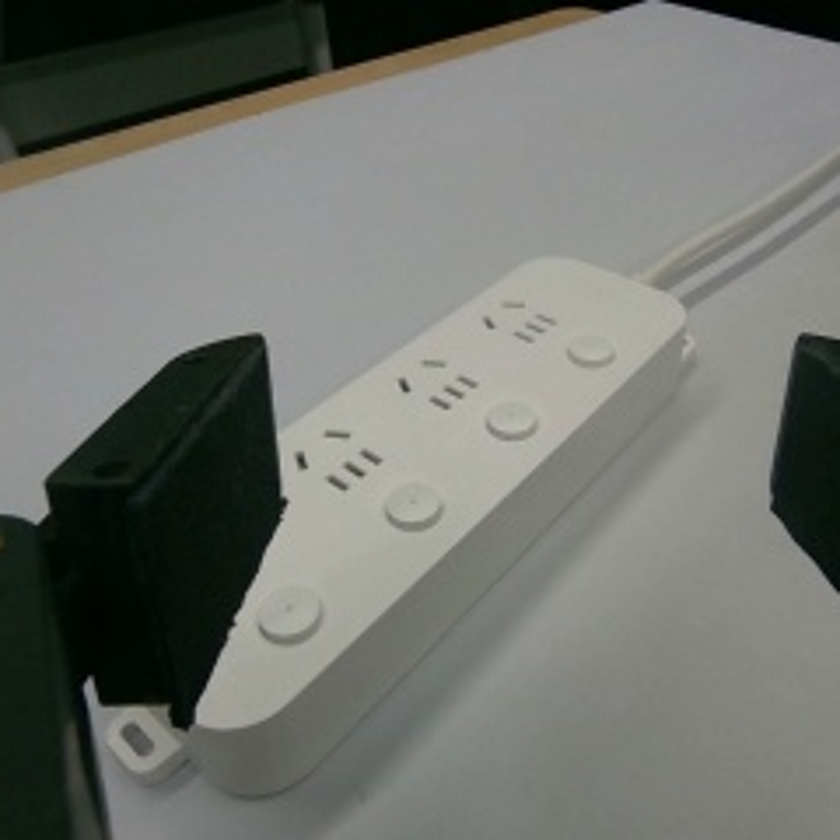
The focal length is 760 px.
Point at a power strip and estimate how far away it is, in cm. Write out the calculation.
Location: (446, 453)
Edge pixels: (313, 413), (489, 583)
Size in the image = √((489 - 313)² + (583 - 413)²) = 245 px
Real size ≈ 7.2 cm
Distance = focal length × real size / size in the image = 760 × 7.2 / 245 = 22.3 cm
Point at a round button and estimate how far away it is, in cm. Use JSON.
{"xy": [292, 603], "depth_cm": 17.4}
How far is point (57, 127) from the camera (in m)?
1.59
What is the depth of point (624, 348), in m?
0.25
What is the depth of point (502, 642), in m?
0.20
